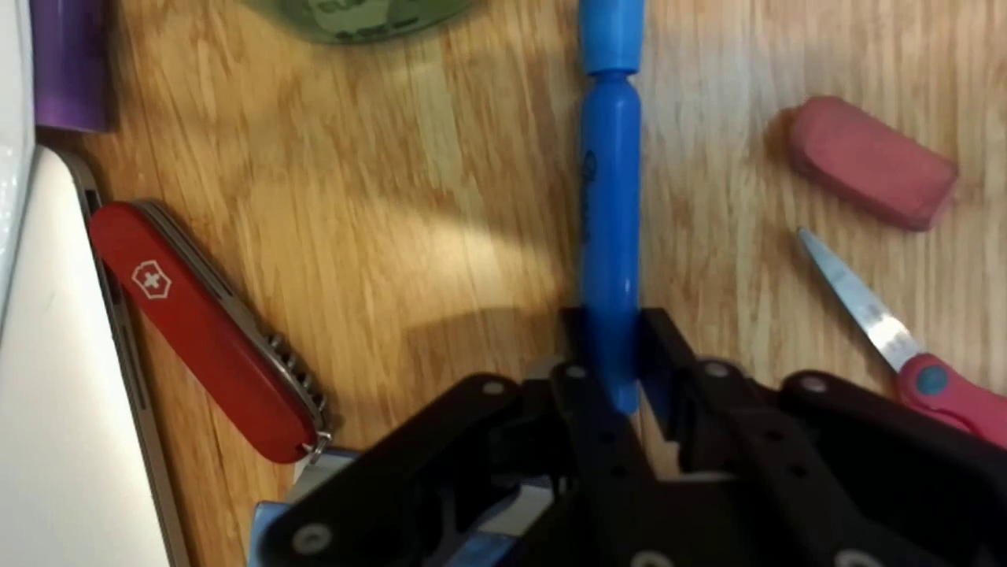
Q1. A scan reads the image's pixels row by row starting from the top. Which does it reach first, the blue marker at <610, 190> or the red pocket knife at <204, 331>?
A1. the blue marker

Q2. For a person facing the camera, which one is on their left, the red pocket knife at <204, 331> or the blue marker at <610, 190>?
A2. the blue marker

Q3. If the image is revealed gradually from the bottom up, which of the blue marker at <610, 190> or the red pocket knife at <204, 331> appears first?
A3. the red pocket knife

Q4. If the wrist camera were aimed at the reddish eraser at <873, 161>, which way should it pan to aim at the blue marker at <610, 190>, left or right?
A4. left

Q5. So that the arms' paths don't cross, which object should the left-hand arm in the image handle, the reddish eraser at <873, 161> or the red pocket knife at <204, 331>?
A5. the red pocket knife

